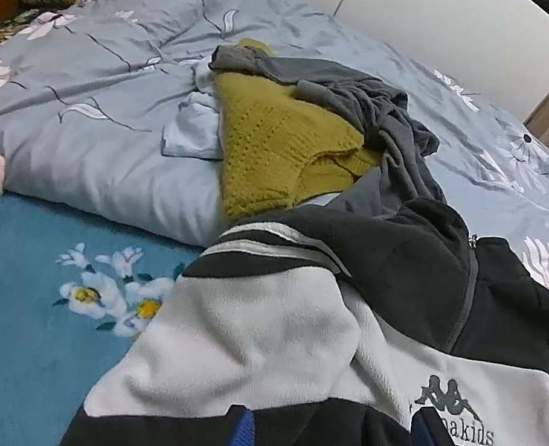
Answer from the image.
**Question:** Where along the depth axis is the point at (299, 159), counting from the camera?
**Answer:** 39.2 centimetres

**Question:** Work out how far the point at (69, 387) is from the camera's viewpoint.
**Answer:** 25.0 centimetres

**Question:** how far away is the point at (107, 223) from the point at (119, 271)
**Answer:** 6.6 centimetres

